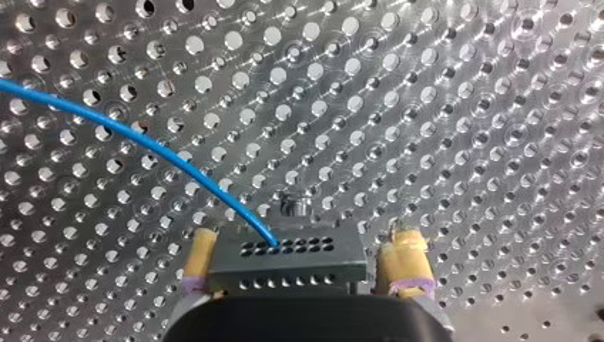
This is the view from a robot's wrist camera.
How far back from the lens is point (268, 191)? 25.5 cm
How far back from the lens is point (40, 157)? 24.1 cm
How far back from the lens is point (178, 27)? 21.4 cm
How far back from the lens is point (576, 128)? 24.5 cm
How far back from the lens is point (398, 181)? 25.5 cm
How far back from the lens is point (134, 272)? 27.7 cm
